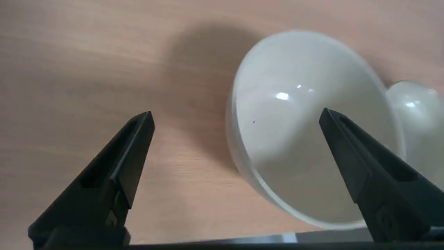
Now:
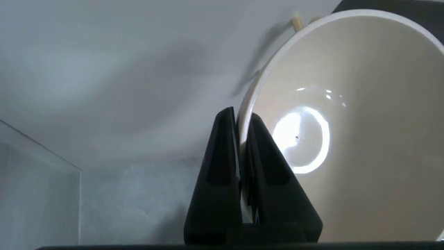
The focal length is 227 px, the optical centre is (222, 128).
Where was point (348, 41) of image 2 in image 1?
out of view
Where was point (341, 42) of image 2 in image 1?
out of view
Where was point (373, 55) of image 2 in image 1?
out of view
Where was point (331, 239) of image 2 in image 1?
out of view
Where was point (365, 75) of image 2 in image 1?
out of view
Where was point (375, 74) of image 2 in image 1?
out of view
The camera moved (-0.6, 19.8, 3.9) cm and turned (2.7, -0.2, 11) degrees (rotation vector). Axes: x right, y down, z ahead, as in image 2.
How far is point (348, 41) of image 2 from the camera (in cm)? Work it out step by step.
In image 1: out of view, so can't triangulate
Depth by eye ≈ 13.0 cm
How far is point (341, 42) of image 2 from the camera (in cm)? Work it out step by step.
In image 1: out of view, so can't triangulate
Depth by eye ≈ 13.1 cm
